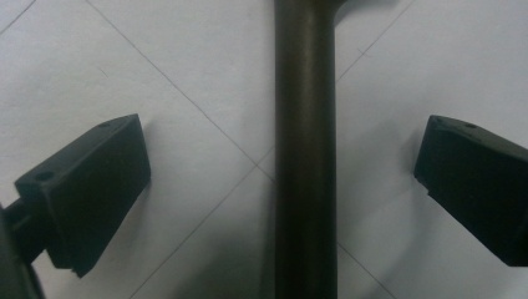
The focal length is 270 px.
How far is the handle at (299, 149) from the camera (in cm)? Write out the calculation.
Physical size ~ 1.7 cm
Opposite edges: (277, 149), (335, 149)
Apparent size = 335 - 277 = 58 px
Depth = focal length * physical size / apparent size = 270 * 1.7 / 58 = 7.9 cm
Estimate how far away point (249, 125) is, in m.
0.095
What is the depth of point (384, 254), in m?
0.097
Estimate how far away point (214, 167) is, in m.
0.095
